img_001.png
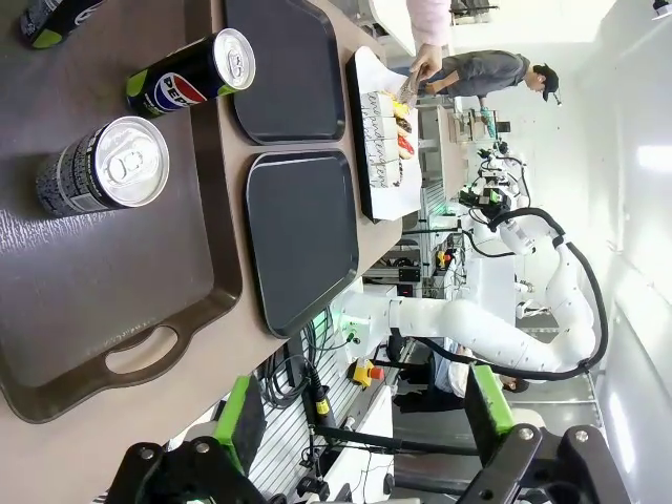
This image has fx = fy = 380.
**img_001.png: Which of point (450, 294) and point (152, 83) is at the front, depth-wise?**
point (152, 83)

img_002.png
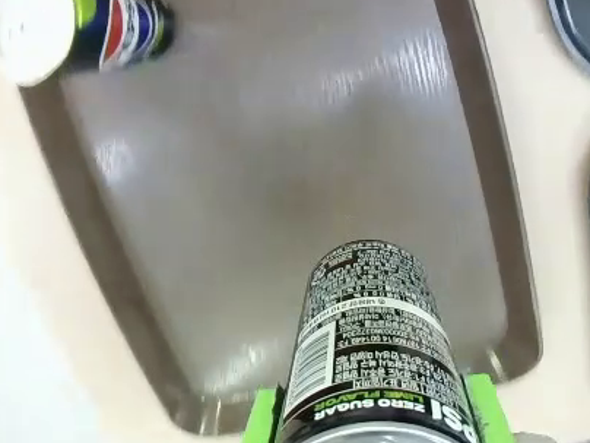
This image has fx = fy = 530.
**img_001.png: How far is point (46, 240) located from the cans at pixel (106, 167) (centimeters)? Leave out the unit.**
12.6

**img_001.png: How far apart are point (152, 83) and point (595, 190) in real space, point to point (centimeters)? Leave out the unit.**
427.2

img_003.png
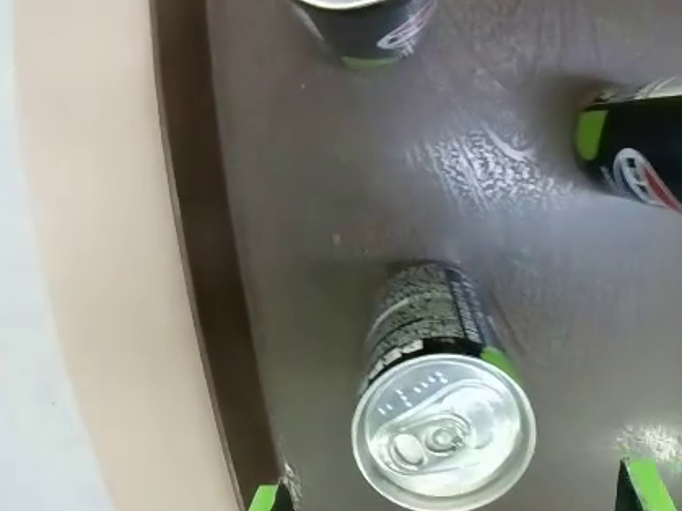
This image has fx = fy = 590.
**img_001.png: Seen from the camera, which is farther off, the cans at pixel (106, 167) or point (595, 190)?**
point (595, 190)

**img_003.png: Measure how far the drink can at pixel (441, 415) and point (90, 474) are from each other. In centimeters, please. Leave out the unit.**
25.5

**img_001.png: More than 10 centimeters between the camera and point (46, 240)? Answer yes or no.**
yes

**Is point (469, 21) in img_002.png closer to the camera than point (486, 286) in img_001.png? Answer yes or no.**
yes

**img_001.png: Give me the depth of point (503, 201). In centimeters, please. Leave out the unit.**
98.9

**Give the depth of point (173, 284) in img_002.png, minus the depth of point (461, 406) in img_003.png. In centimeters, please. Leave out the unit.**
22.4

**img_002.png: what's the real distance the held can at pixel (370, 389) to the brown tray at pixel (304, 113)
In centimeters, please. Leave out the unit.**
22.9

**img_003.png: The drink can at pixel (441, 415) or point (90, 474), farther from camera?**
point (90, 474)

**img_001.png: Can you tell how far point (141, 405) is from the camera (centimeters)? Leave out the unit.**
31.9

